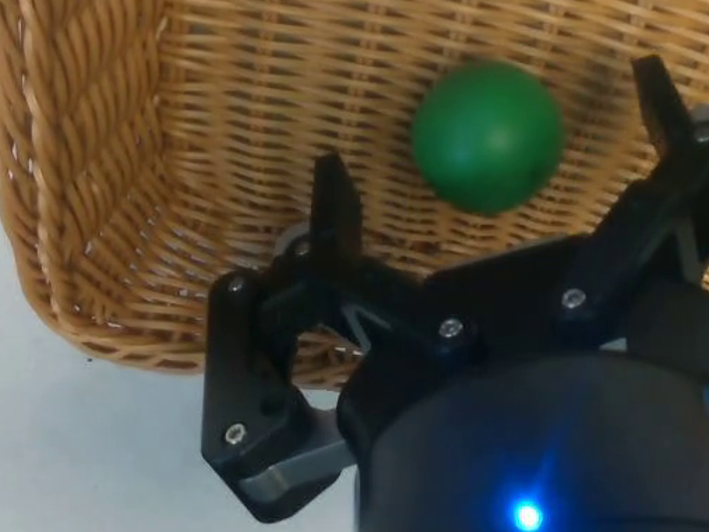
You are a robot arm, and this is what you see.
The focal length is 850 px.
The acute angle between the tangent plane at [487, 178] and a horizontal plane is 5 degrees.
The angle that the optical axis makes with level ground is 49 degrees.
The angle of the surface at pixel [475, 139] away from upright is 63 degrees.
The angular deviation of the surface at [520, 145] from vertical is 64 degrees.
